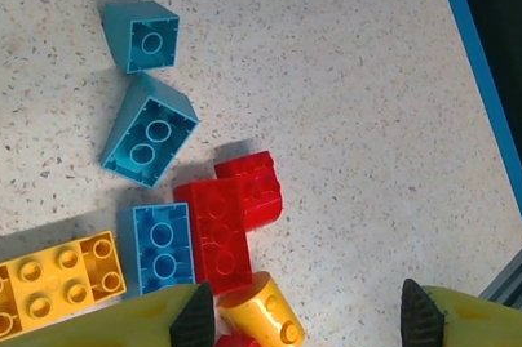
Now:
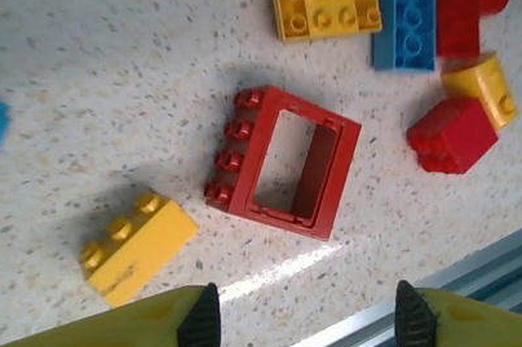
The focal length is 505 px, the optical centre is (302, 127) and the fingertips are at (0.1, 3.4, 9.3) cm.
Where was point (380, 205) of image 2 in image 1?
out of view
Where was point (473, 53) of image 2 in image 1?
[245, 281]
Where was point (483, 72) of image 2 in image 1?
[258, 305]
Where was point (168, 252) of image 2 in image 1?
out of view
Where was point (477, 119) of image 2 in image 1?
out of view
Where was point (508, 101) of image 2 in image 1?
[291, 329]
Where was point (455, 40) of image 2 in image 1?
[222, 272]
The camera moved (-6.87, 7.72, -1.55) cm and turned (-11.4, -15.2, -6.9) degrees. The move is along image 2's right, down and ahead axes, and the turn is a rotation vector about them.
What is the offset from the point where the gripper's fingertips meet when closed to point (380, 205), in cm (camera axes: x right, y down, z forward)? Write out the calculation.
Match in image 1: out of view, so can't triangulate
Estimated depth ≈ 30.8 cm
Right of the camera = (x − centre x) × depth ÷ focal length = (380 − 302) × 30.8 ÷ 505 = 4.8 cm
Down from the camera = (y − centre y) × depth ÷ focal length = (205 − 127) × 30.8 ÷ 505 = 4.8 cm
From the fingertips = (right, down, depth) − fingertips = (4.8, 4.8, 30.8) − (0.1, 3.4, 9.3) = (4.7, 1.4, 21.5) cm
Between the fingers? no
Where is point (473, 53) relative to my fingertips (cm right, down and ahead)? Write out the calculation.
Match in image 1: (245, 281)
Lens distortion: small
With the camera's turn undone = (245, 281) rotated by (11.4, 15.2, 6.9) degrees = (368, 176)
Disparity in y = 176 − 53 = 123 px
Pixels from centre = 176 − 127 = 49 px
Depth = (focal length × move down − pixels from centre × move ahead) ÷ disparity = (505 × 7.72 − 49 × (-1.55)) ÷ 123 = (3898.6 − (-75.95)) ÷ 123 = 3974.55 ÷ 123 = 32.3 cm
Right of the camera = (x − centre x) × depth ÷ focal length = (473 − 302) × 32.3 ÷ 505 = 10.9 cm
Down from the camera = (y − centre y) × depth ÷ focal length = (53 − 127) × 32.3 ÷ 505 = -4.7 cm
From the fingertips = (right, down, depth) − fingertips = (10.9, -4.7, 32.3) − (0.1, 3.4, 9.3) = (10.8, -8.1, 23.0) cm
Between the fingers? no
